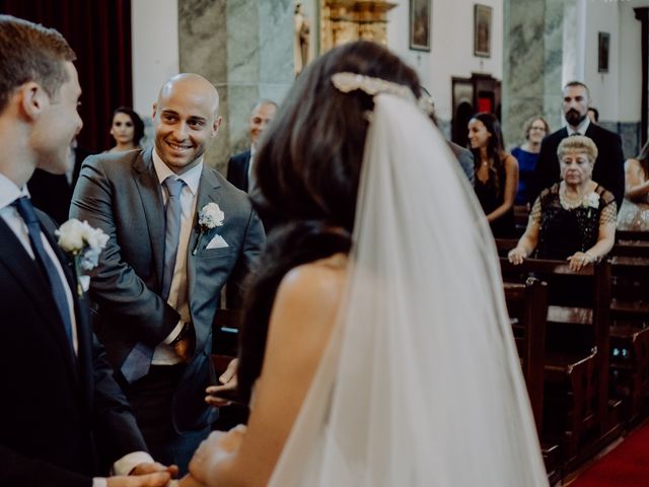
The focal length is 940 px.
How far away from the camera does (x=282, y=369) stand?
155cm

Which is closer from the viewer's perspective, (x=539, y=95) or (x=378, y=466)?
(x=378, y=466)

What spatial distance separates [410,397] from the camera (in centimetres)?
163

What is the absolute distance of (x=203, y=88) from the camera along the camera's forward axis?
3135 millimetres

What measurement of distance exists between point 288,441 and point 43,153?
2.49 feet

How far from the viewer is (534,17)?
11562mm

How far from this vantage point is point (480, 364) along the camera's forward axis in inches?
69.9

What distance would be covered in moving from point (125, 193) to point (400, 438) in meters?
1.70

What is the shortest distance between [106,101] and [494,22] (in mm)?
8266

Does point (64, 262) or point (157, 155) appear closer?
point (64, 262)

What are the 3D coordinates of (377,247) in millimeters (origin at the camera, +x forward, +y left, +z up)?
(1592, -90, -6)

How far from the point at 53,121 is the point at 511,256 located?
390cm

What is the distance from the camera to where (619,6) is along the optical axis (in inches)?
705

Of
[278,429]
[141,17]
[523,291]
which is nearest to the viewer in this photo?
[278,429]

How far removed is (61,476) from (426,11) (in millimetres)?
11466

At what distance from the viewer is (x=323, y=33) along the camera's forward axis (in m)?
10.8

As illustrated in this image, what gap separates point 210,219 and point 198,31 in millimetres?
3910

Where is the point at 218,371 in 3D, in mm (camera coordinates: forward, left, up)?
(3922, 440, -533)

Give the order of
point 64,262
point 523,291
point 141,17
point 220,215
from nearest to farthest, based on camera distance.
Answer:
point 64,262
point 220,215
point 523,291
point 141,17

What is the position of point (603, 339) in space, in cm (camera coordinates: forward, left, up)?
(502, -148, -51)

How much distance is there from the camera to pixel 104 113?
24.9 ft

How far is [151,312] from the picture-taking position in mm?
2969

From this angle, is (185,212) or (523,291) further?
(523,291)
